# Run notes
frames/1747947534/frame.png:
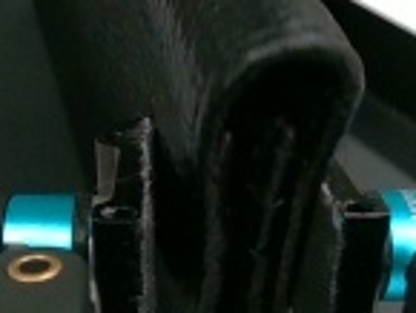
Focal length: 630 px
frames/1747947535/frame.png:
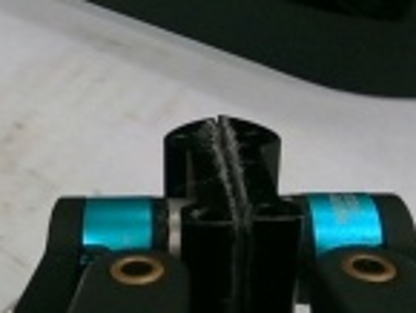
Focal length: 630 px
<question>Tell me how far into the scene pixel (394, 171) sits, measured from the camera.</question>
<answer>194 millimeters.</answer>
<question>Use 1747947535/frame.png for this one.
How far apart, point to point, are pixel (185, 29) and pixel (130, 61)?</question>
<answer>25 millimeters.</answer>
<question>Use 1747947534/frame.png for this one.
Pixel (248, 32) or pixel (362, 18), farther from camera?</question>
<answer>Pixel (362, 18).</answer>
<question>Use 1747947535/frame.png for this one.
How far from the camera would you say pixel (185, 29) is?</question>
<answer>250 millimeters.</answer>
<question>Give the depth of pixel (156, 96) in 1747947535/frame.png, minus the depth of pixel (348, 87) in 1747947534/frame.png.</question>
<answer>149 millimeters.</answer>
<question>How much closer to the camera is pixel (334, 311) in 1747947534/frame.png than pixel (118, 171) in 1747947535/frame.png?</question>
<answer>117 millimeters.</answer>
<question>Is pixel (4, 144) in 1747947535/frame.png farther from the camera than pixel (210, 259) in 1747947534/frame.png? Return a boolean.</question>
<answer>True</answer>
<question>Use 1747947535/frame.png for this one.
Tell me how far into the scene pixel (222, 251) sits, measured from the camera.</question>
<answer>86 millimeters.</answer>
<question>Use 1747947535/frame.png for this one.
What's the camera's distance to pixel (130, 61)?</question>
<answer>246 millimeters.</answer>
